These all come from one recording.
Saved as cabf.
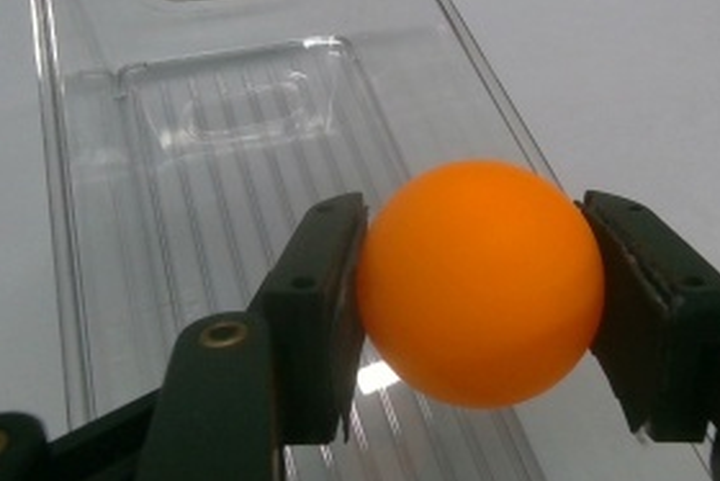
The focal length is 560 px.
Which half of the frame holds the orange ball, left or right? right
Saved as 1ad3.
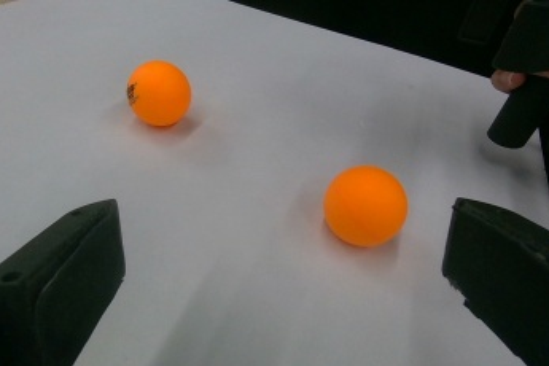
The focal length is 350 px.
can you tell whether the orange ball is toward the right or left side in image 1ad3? right
